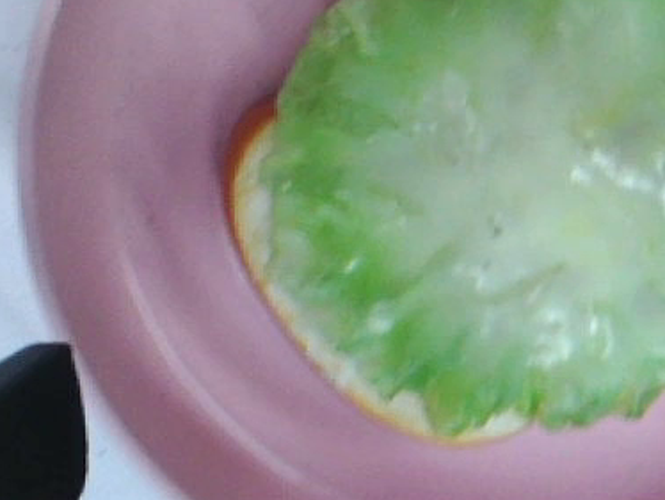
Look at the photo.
[INFO] gripper centering move for the lettuce at 544,164 (m): right by 0.02, up by 0.01
[INFO] forward gap from the gripper tips along the gripper's axis to the lettuce at 544,164 (m): 0.06
